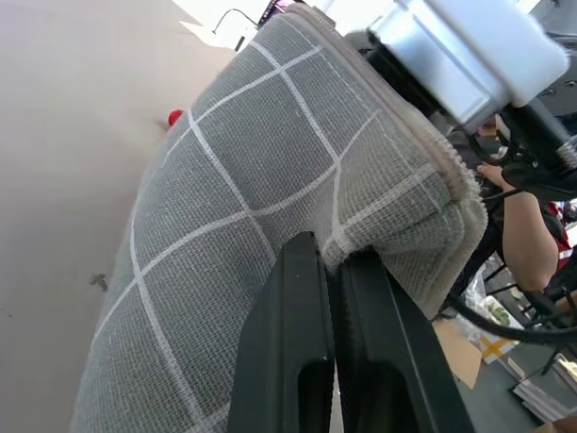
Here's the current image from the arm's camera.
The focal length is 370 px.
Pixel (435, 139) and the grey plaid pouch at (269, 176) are 2.0 inches apart.
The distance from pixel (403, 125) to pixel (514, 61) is 1.2 inches.
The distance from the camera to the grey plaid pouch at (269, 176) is 4.3 inches.
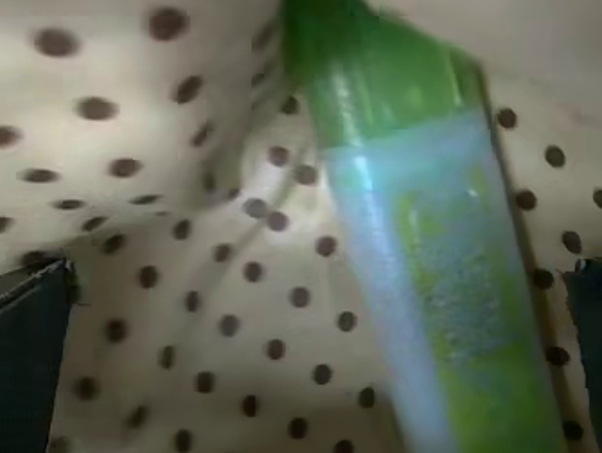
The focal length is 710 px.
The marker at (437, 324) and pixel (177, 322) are 1.6 inches apart.
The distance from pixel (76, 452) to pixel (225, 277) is 1.4 inches.
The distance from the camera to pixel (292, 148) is 4.1 inches.
